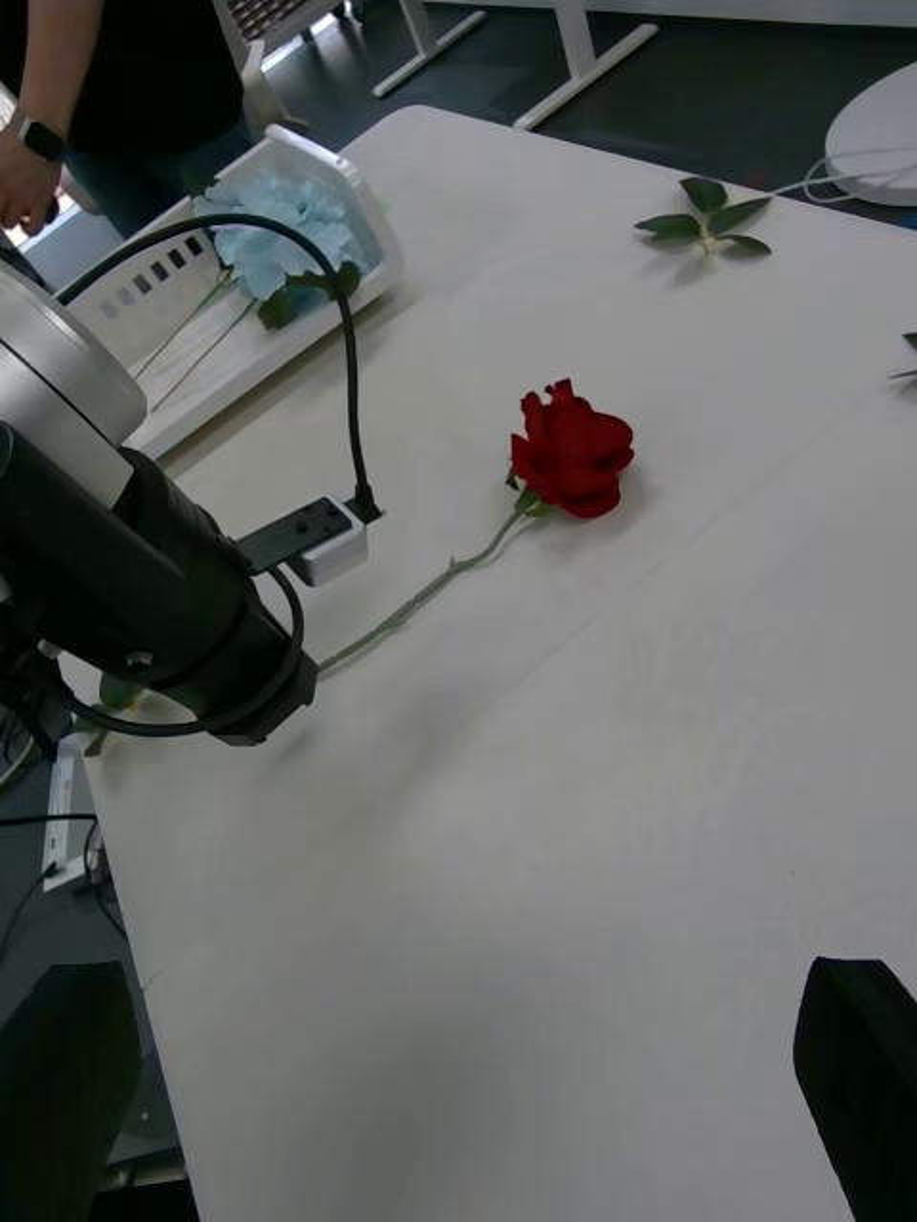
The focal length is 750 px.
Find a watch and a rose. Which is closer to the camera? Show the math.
Watch: at (39, 134), depth: about 99.8 cm
Rose: at (574, 455), depth: about 47.9 cm
Depths: 47.9 < 99.8
Closer: rose
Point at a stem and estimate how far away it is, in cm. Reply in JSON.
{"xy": [453, 569], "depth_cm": 52.8}
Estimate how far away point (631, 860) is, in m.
0.375
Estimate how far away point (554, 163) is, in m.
0.790
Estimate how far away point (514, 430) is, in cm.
58.4
